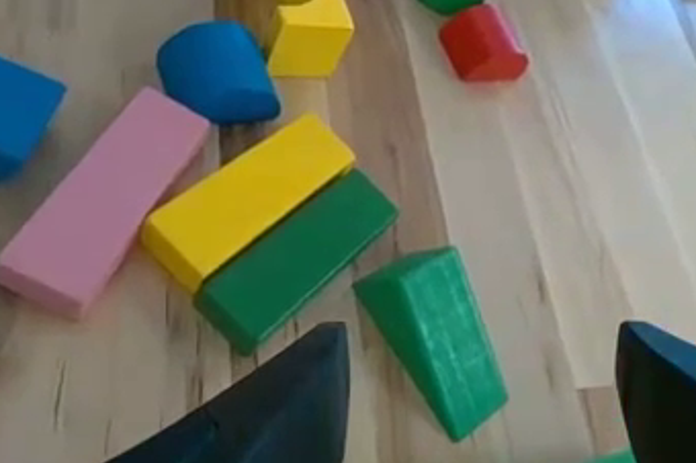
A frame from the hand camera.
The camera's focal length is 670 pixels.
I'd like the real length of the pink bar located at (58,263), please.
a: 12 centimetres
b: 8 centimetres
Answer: b: 8 centimetres
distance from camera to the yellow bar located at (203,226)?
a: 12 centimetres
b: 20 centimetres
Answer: b: 20 centimetres
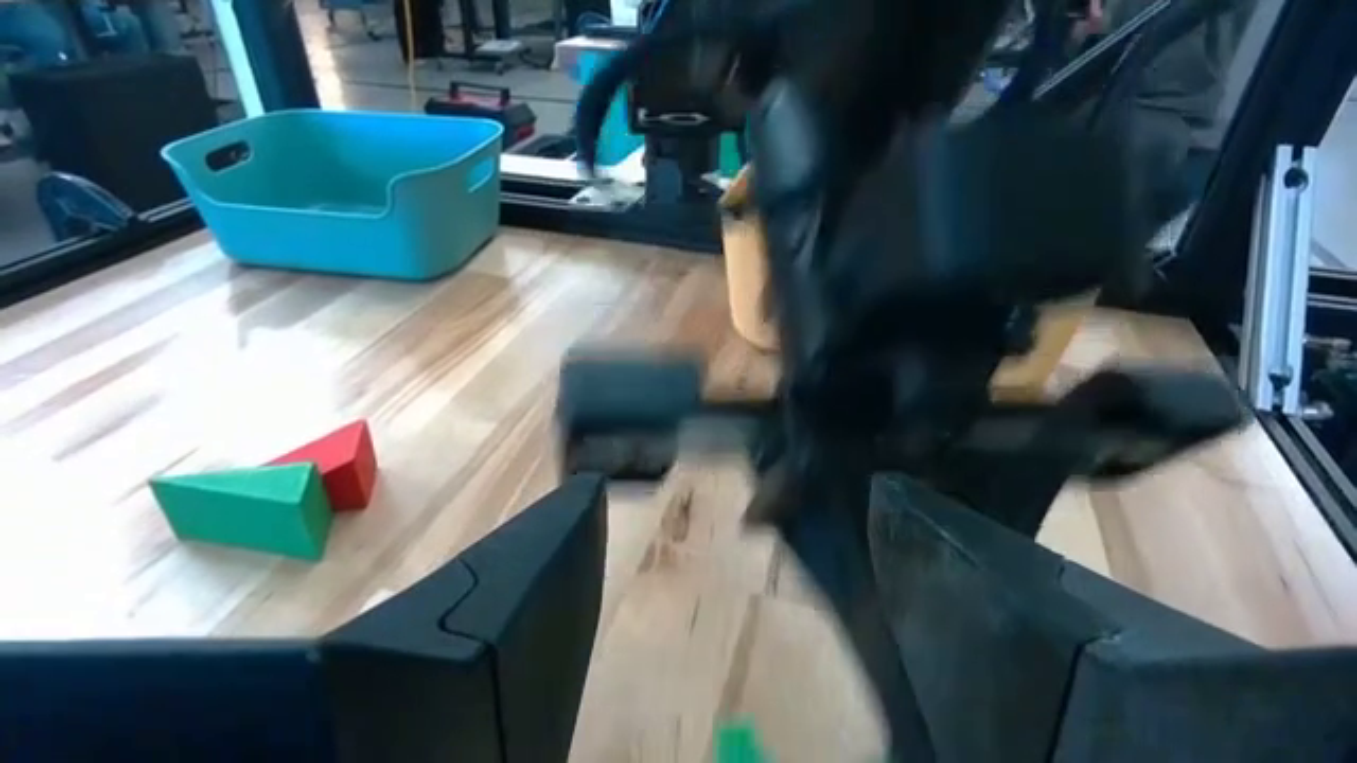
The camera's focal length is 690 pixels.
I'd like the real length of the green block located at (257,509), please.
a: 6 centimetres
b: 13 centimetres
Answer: a: 6 centimetres
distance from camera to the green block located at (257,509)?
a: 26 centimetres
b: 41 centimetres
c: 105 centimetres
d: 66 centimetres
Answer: a: 26 centimetres
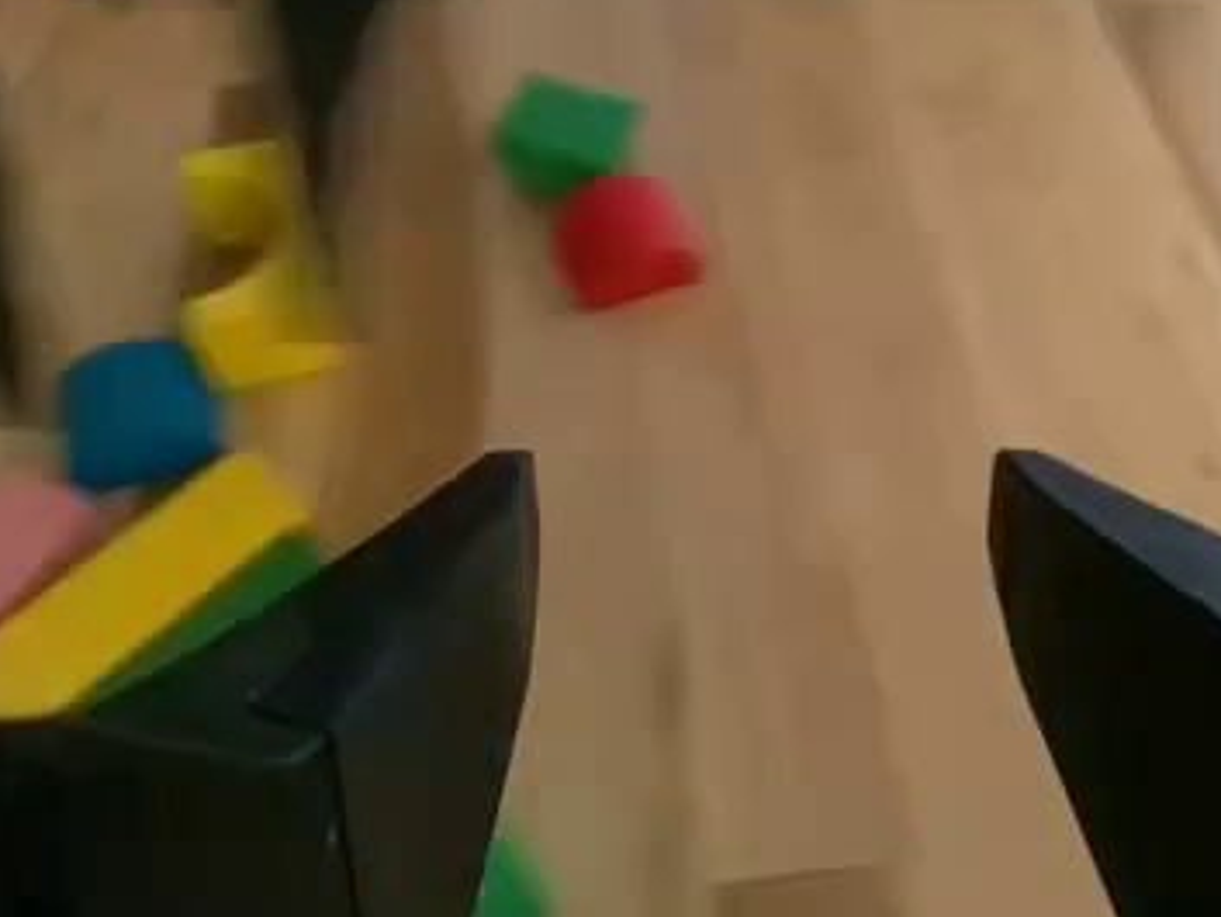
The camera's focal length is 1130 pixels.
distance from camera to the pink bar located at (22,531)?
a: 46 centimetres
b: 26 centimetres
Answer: b: 26 centimetres
